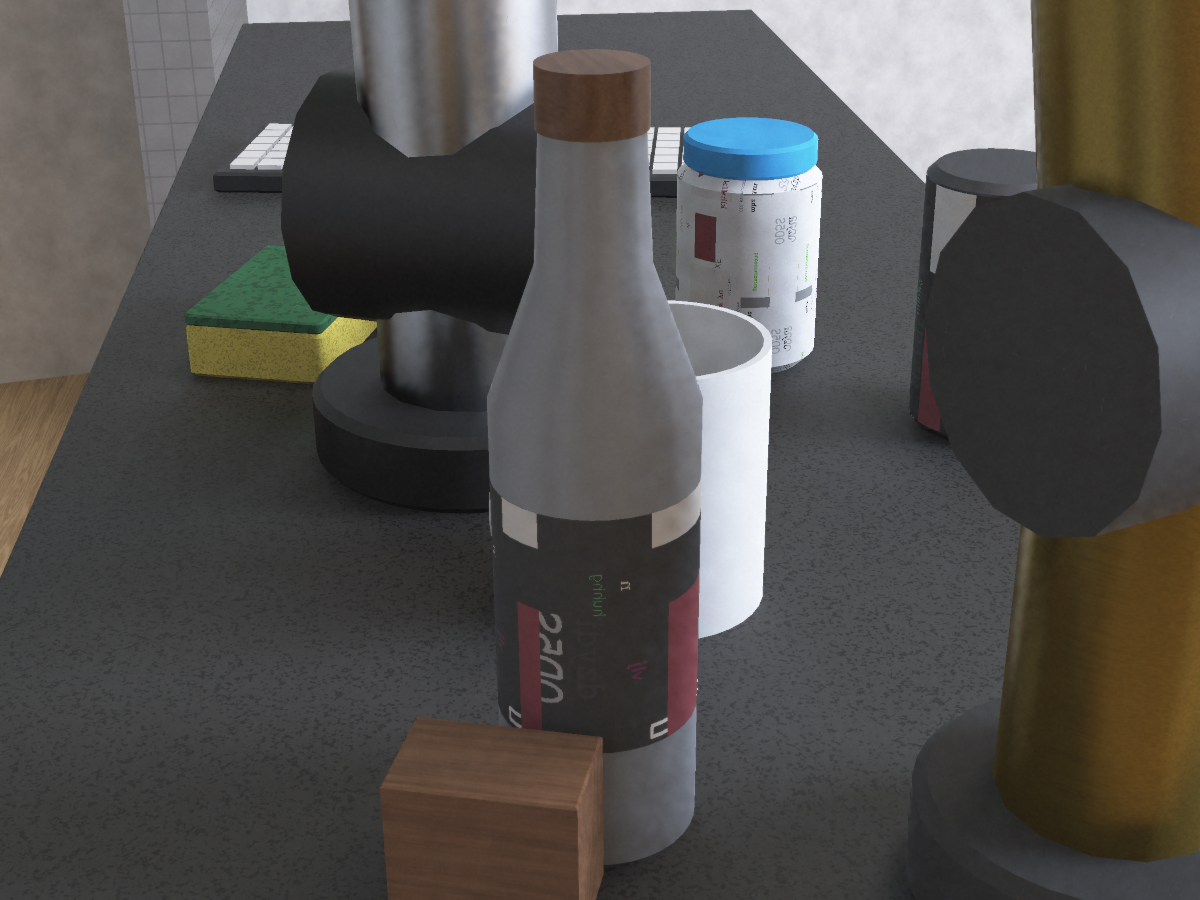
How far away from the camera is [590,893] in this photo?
0.47m

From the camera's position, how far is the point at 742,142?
0.80 meters

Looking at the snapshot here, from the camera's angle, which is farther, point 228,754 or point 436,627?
point 436,627

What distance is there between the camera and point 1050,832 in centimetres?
45.3

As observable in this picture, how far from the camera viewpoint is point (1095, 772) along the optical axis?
0.44 meters

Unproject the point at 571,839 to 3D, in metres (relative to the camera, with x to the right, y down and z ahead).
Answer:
(-0.008, 0.104, 0.450)

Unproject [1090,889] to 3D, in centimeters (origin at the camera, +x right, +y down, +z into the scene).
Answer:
(12.7, 11.4, 43.6)

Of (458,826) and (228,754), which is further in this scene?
(228,754)

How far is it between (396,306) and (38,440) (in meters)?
2.31

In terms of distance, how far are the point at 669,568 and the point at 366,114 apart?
0.30 m

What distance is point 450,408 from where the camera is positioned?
28.19 inches

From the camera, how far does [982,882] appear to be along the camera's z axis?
446 millimetres

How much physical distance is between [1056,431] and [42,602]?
0.41m

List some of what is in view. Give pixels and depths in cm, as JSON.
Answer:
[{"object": "jar", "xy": [752, 226], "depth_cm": 80.2}, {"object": "block", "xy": [493, 814], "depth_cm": 45.1}]

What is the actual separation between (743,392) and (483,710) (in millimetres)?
141

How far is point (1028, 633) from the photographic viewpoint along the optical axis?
1.452ft

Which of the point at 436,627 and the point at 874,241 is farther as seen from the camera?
the point at 874,241

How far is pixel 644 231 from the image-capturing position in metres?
0.44
